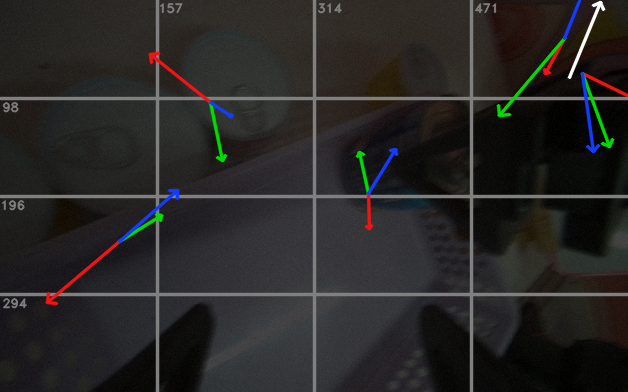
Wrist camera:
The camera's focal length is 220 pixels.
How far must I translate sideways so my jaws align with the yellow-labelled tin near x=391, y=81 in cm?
Right by 8.5 centimeters

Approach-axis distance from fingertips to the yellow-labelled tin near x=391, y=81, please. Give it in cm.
Approx. 20.8 centimeters

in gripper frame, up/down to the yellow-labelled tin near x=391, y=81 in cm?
Up by 8.1 centimeters

